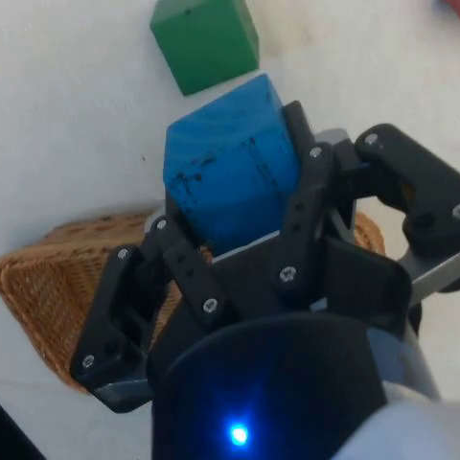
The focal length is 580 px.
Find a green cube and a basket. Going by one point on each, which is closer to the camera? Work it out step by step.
Green cube: at (206, 40), depth ≈ 34.1 cm
Basket: at (52, 292), depth ≈ 51.7 cm
Comparison: 34.1 < 51.7
Closer: green cube
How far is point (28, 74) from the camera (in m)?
0.419
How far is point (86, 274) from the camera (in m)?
0.521
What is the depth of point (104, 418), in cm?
69.0
